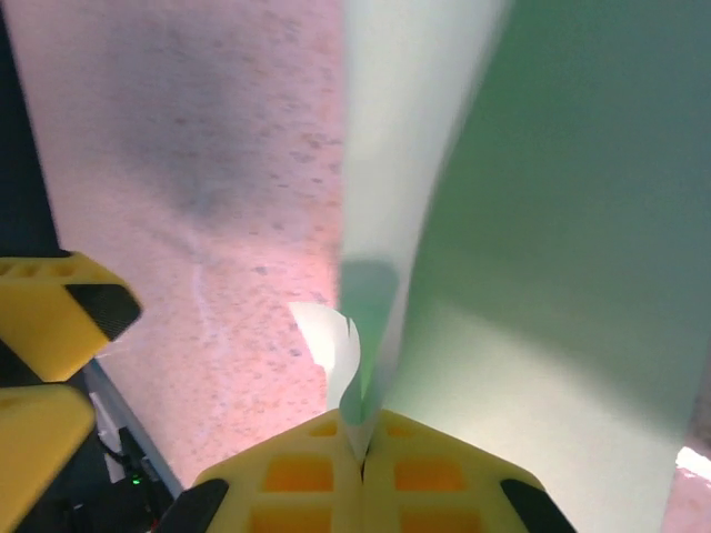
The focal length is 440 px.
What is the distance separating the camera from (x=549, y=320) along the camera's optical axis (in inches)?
3.84

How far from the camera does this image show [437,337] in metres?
0.123

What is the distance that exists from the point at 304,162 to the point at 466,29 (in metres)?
0.070

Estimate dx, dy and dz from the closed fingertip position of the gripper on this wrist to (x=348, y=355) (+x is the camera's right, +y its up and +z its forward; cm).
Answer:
(-0.5, 0.4, 6.2)

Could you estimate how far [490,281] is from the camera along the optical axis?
0.106 metres

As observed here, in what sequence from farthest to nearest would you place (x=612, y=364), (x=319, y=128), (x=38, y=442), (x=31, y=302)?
(x=31, y=302)
(x=319, y=128)
(x=38, y=442)
(x=612, y=364)

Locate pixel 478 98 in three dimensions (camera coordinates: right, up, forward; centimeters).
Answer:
(2.7, 3.9, 9.7)

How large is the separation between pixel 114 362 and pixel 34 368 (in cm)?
36.4

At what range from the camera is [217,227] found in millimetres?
212

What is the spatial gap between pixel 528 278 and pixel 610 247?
1.9cm

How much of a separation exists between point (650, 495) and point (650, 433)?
0.014m

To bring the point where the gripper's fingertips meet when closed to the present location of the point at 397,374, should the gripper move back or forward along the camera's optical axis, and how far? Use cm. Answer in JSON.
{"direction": "forward", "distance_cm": 4.7}

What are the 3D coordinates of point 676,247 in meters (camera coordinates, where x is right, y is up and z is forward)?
(0.057, 0.004, 0.076)

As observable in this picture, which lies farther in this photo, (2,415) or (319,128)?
(319,128)

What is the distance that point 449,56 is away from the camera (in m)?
0.100

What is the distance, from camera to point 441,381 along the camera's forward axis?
0.414 ft

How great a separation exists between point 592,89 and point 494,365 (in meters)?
0.066

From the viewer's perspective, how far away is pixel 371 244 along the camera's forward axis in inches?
5.29

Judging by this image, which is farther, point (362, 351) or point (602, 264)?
point (362, 351)

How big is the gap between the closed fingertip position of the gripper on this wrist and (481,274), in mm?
47

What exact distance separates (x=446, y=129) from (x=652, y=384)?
0.232ft

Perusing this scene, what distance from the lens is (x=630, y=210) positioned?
0.080 meters

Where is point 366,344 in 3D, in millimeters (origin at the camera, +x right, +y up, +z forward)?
(3, -25, 148)

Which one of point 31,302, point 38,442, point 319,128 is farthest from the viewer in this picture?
point 31,302

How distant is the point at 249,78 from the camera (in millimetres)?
162

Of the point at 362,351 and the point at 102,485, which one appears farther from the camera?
the point at 102,485

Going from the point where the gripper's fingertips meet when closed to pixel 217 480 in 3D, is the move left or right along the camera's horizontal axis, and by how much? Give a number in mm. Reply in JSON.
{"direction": "left", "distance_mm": 22}
